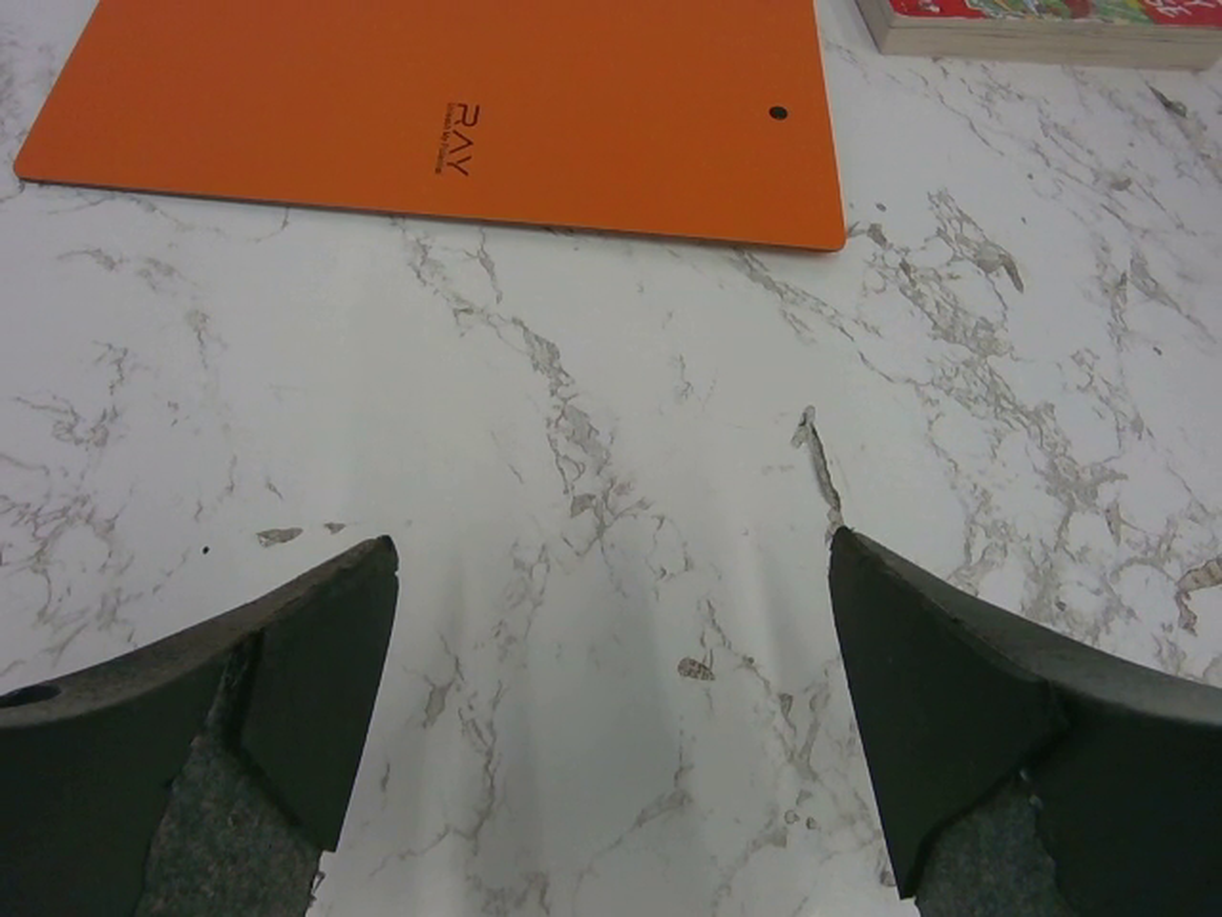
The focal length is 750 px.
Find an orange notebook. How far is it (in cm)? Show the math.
Pixel: (442, 106)
Edge pixels: (67, 60), (832, 127)
Apparent size = √((832 - 67)² + (127 - 60)²) = 768 px
Actual size ≈ 31.7 cm
Distance from the camera = focal length · actual size / apparent size = 750 · 31.7 / 768 = 31.0 cm
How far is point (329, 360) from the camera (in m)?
0.252
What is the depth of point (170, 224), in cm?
27.3
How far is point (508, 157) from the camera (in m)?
0.300
